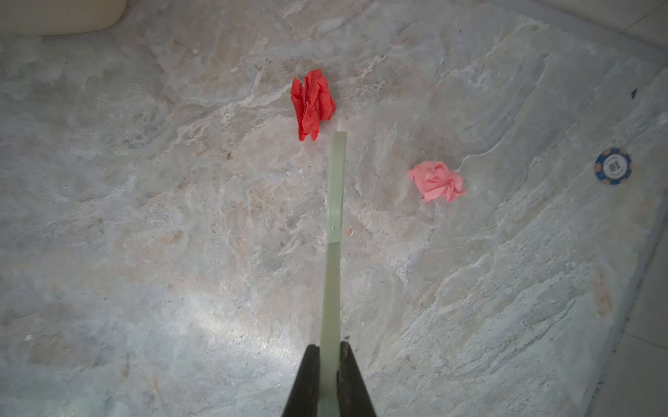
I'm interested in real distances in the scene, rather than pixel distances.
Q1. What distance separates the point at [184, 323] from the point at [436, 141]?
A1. 39 centimeters.

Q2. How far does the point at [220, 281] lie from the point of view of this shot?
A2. 30 centimeters.

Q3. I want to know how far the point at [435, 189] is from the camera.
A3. 26 centimeters.

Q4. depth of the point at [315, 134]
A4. 27 centimeters.

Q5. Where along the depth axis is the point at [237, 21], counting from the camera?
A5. 29 centimeters.

